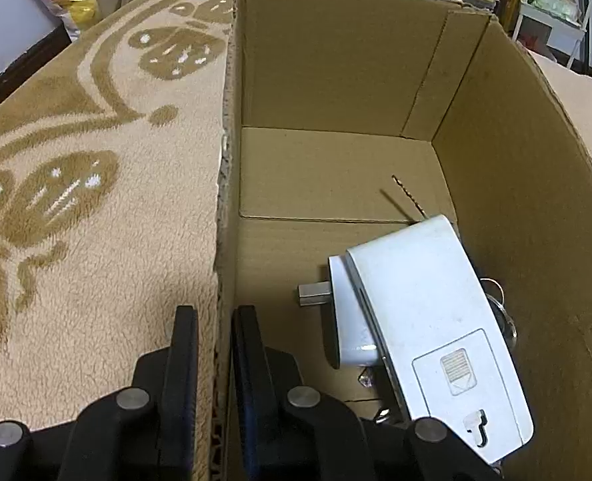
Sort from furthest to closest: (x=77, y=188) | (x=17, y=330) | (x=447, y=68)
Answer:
(x=77, y=188) → (x=447, y=68) → (x=17, y=330)

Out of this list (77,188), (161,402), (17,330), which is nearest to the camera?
(161,402)

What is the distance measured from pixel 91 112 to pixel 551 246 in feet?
1.054

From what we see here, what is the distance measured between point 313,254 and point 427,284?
6.9 cm

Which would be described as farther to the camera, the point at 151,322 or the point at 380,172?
the point at 380,172

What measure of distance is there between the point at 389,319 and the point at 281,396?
0.086m

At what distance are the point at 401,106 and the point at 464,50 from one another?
5.6 cm

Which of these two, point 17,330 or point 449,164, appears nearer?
point 17,330

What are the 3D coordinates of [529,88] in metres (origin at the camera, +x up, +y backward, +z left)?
(0.068, -0.165, -0.115)

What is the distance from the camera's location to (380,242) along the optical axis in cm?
17.7

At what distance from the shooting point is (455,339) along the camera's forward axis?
0.493 ft

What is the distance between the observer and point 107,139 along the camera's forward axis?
0.270 meters

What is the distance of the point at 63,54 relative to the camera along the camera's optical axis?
340 mm

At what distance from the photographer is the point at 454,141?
0.241 meters

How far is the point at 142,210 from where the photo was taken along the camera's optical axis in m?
0.238

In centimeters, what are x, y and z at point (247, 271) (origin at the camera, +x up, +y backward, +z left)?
(-1.5, -20.5, 2.4)

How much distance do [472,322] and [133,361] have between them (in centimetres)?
15.7

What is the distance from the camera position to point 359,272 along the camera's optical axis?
17.0cm

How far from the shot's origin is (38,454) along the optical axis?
5.9 centimetres

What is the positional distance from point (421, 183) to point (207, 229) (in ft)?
0.442

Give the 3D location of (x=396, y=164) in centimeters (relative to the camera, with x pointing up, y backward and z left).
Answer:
(4.7, -25.4, -6.5)

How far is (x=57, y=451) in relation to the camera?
0.200ft

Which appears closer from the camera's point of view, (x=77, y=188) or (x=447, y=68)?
(x=447, y=68)
